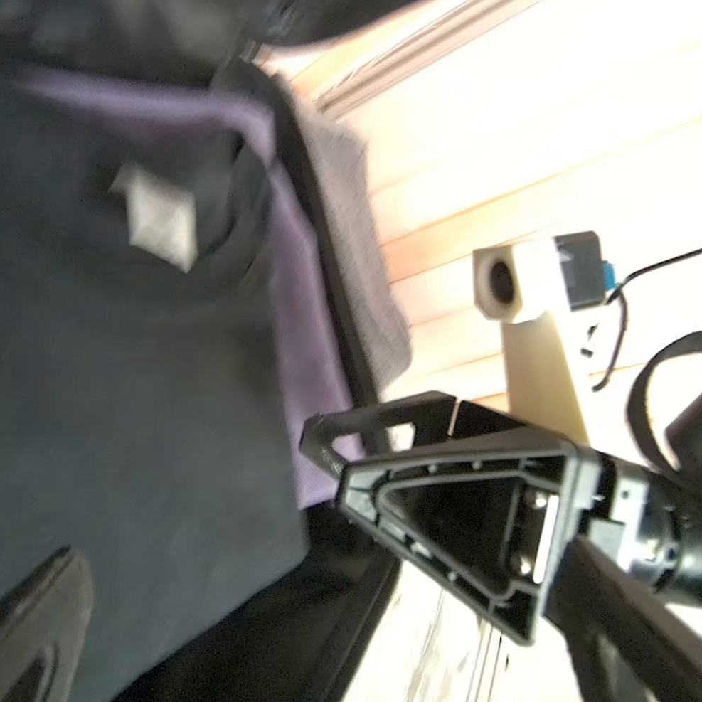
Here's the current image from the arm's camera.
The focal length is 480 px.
[request] If I wanted my jaws lined up with the purple cloth at <152, 112>, how far would I slide sideways?
[reply] 93 mm to the left
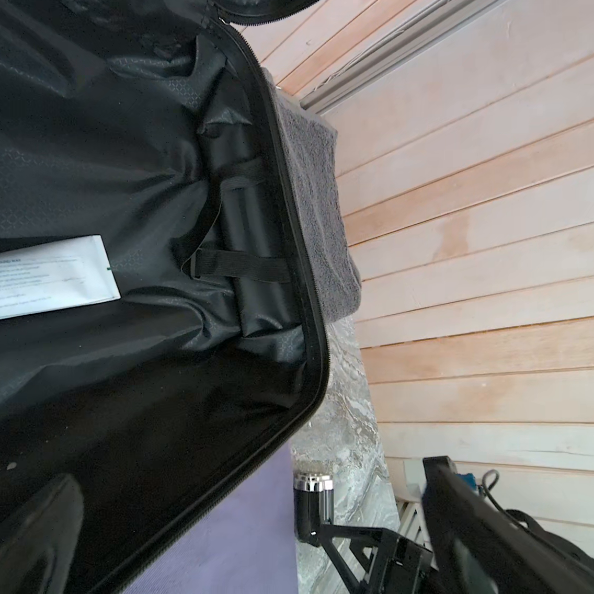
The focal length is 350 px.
[request] If I wanted my jaws lined up with the white tube at <49, 276>, how far would I slide sideways?
[reply] 129 mm to the left
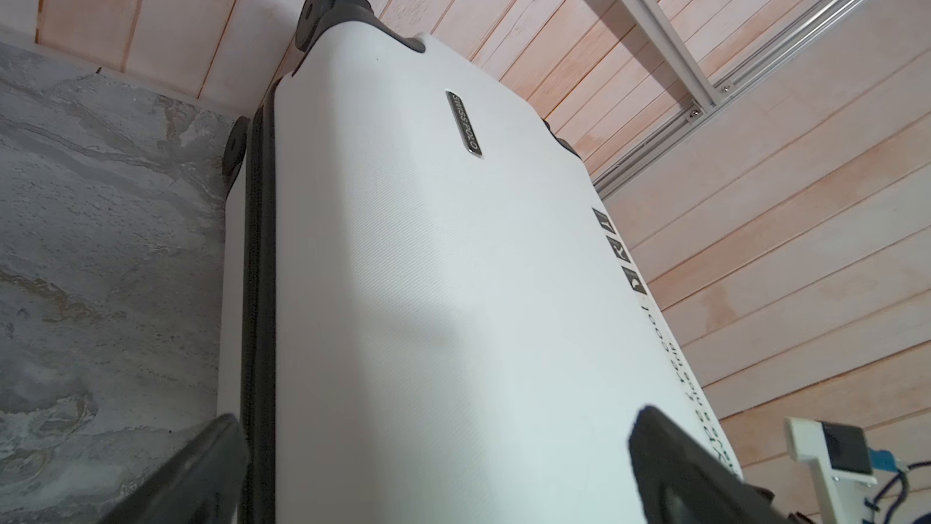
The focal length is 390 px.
[request] If I wanted my jaws lined up with the luggage at <450, 348>, how far would I slide sideways?
[reply] 7 mm to the right
